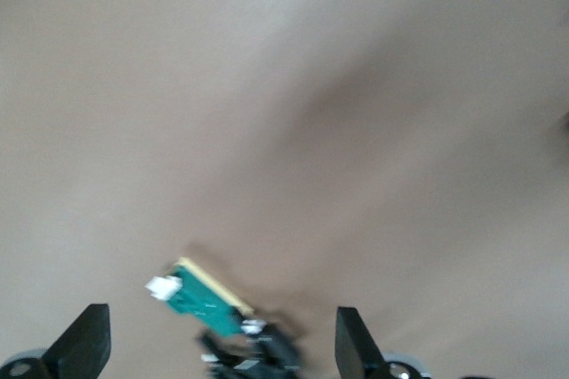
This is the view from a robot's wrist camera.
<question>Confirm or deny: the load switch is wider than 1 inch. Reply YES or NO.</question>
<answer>YES</answer>
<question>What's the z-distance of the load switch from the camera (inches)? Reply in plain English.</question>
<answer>In camera coordinates, the load switch has a depth of 18.9 inches.</answer>
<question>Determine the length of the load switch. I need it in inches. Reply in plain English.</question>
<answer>Measured end to end, the load switch is approximately 4.7 inches.</answer>
